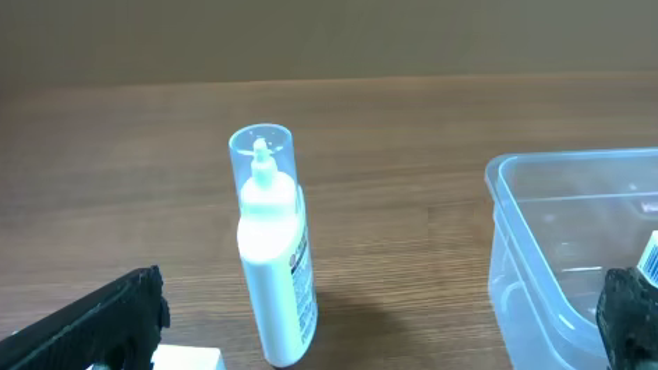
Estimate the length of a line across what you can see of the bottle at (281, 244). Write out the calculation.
True size ≈ 3.3 cm
Edge pixels: (239, 249), (308, 241)
Size in pixels = √((308 - 239)² + (249 - 241)²) = 69 px
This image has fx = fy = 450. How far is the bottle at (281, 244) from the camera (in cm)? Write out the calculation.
Depth = focal length · true size / size in pixels = 450 · 3.3 / 69 = 21.5 cm
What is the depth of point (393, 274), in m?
0.32
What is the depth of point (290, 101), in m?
0.55
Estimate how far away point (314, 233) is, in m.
0.35
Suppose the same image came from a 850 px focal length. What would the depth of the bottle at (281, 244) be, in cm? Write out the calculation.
Depth = focal length · true size / size in pixels = 850 · 3.3 / 69 = 40.7 cm
